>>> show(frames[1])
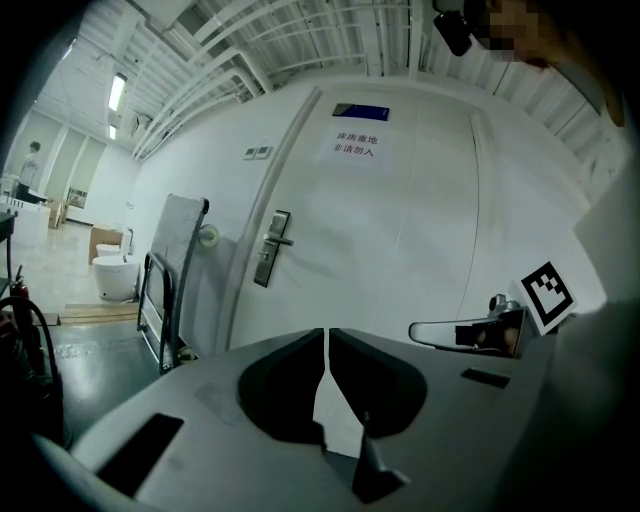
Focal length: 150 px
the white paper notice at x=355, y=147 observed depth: 57.0 cm
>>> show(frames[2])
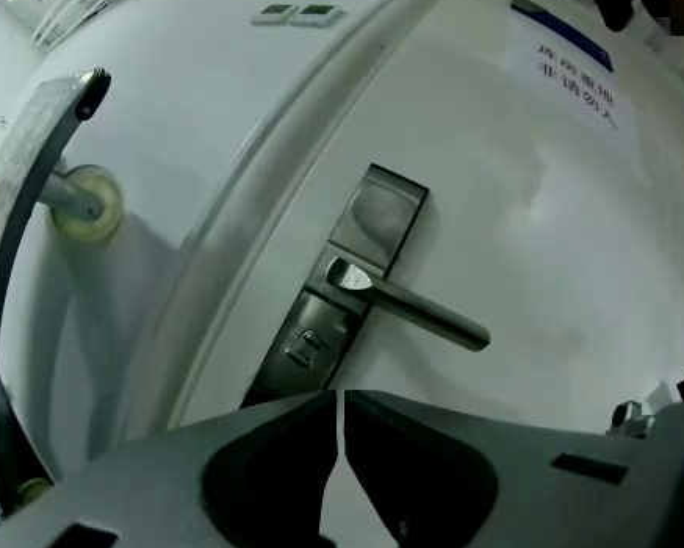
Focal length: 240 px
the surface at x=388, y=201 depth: 23.3 cm
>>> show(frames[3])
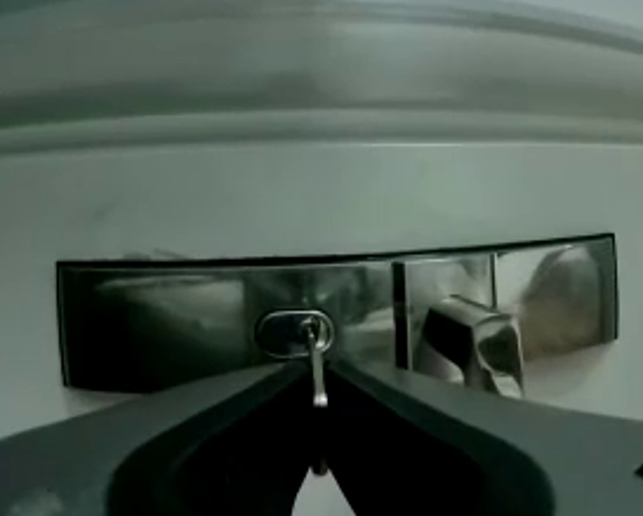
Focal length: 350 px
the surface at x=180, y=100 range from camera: 17.7 cm
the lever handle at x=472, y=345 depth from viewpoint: 13.2 cm
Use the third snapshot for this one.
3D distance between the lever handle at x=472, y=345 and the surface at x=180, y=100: 18.8 cm
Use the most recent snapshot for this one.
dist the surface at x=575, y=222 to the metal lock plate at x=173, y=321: 23.1 cm
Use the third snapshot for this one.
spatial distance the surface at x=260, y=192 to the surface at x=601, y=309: 21.4 cm
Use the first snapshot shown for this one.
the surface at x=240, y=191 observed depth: 75.0 cm
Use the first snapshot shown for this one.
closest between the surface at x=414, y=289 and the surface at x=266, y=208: the surface at x=414, y=289
